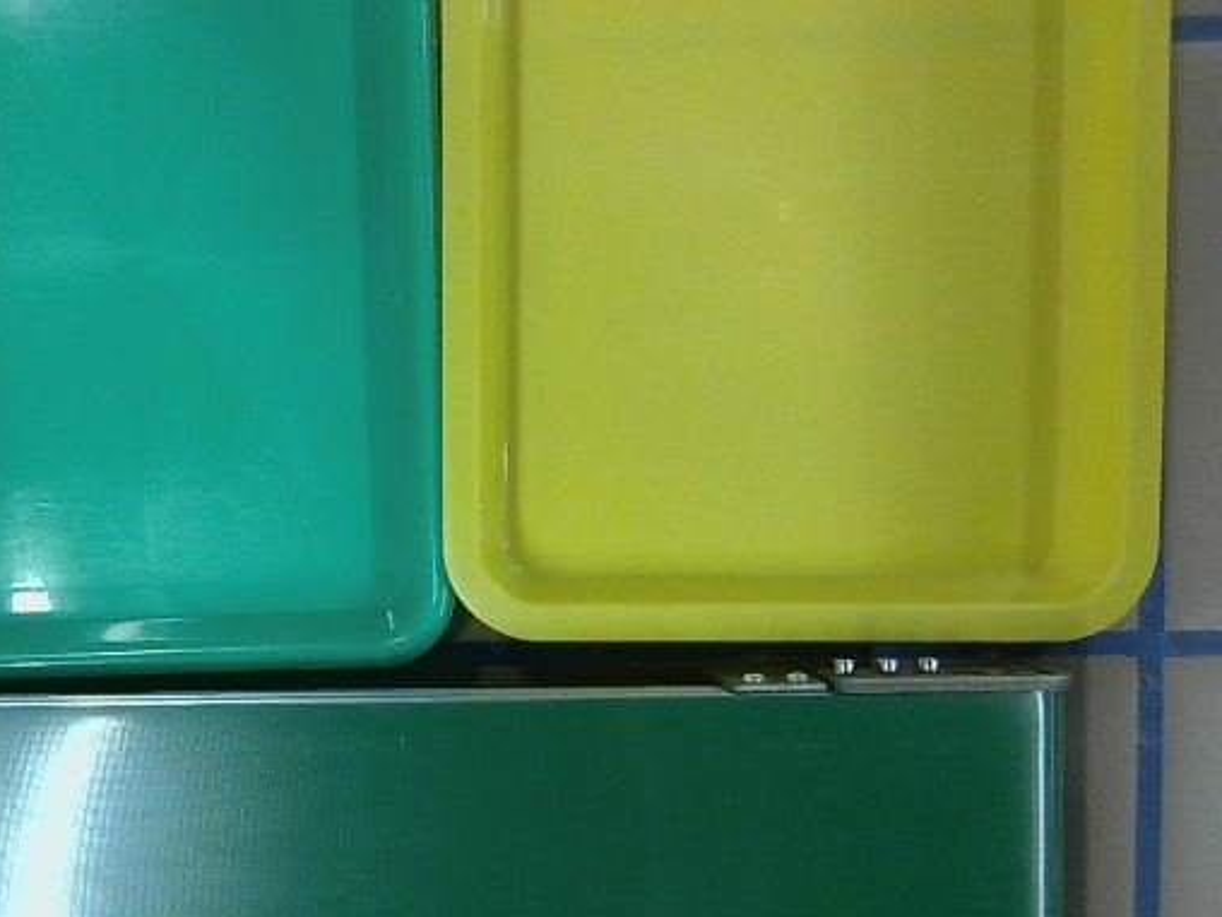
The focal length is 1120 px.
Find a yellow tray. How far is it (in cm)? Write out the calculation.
Location: (787, 314)
Edge pixels: (446, 321), (1163, 321)
Span in pixels = 1163 - 446 = 717 px
Real span ≈ 26.3 cm
Depth = focal length · real span / span in pixels = 1120 · 26.3 / 717 = 41.1 cm
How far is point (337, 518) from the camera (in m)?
0.45
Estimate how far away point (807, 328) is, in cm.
44.0
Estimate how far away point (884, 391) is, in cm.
43.9
